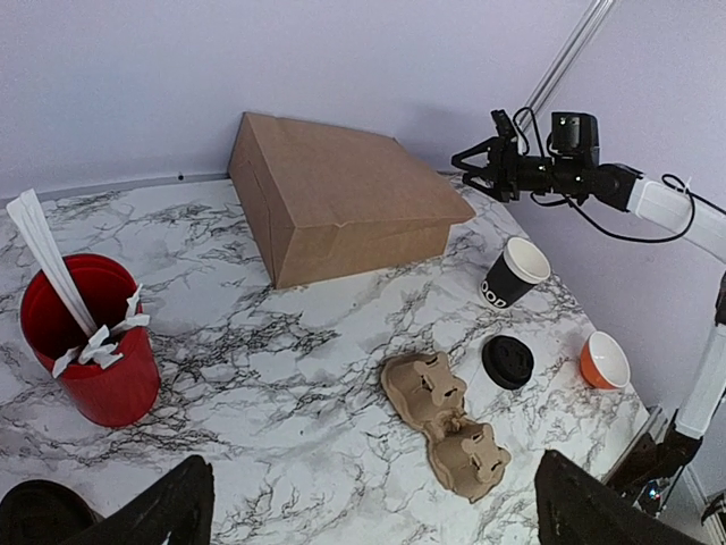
Query: How far is the surface at (505, 251) from where the picture was taken? (in cm) A rough figure will do. Say it as you would aloud.
Result: fifty-eight centimetres
Query: Depth to the surface at (590, 405), please. (in cm) A rough figure will do. Say it as you would aloud.
Result: fifty-eight centimetres
Query: How far from the surface at (601, 470) is the surface at (266, 310)? (in cm) A rough figure will do. Say it as you would aloud.
Result: fifty-eight centimetres
Query: Distance of the surface at (584, 411) from the lens? (in cm) A rough figure will do. Say it as you would aloud.
Result: fifty-six centimetres
Query: 23 centimetres — is the surface at (601, 470) closer than that to the camera?
Result: no
Query: Please tell me the depth of the surface at (456, 236) as seen from the camera. (in cm) A rough figure will do. Say it as you would aloud.
Result: seventy-three centimetres
Query: What depth would a depth sensor at the camera report for the surface at (266, 310)? (in cm) A rough figure will do. Say it as you would aloud.
Result: forty-eight centimetres
Query: From where this photo was taken, how far away is the surface at (635, 497)? (in cm) A rough figure will do. Say it as you would aloud.
Result: forty-eight centimetres
